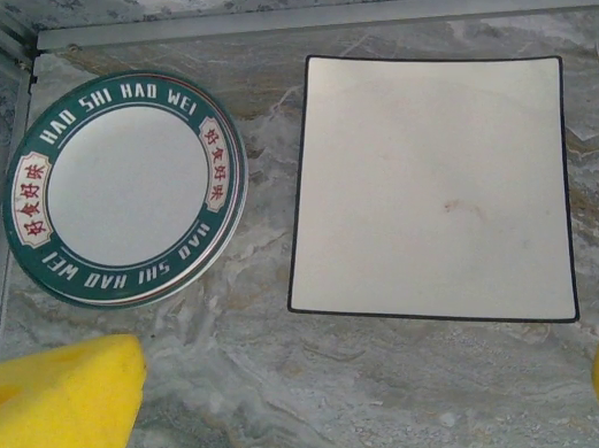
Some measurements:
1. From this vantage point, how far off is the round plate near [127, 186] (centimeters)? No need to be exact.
I'd estimate 36 cm.
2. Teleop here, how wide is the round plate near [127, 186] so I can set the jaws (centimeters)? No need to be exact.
It's about 19 cm across.
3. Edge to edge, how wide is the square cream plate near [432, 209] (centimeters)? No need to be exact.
I'd say 22 cm.
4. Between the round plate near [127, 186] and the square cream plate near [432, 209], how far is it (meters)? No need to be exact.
Estimated: 0.25 m.
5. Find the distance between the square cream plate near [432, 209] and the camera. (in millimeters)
Somewhere near 372 mm.
